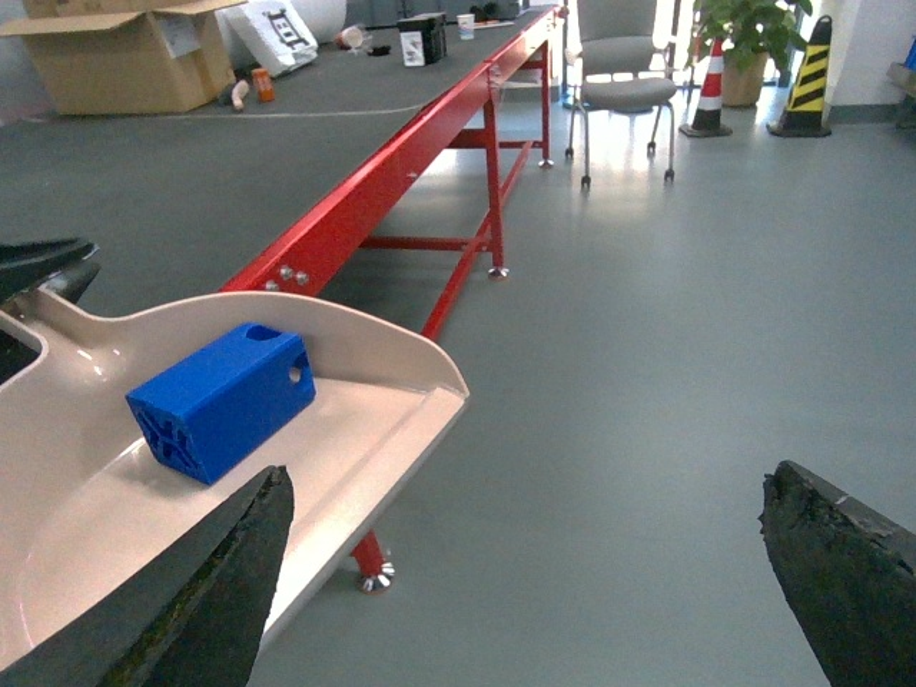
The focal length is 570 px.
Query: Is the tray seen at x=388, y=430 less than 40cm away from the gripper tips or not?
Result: Yes
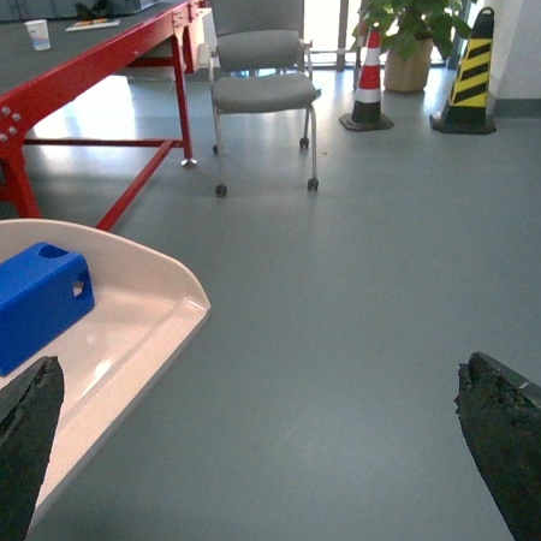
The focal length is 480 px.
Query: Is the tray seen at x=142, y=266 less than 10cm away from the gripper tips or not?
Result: No
